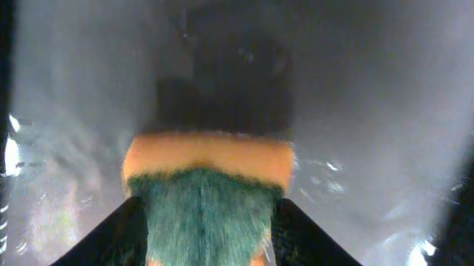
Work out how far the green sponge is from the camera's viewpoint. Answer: around 106 mm
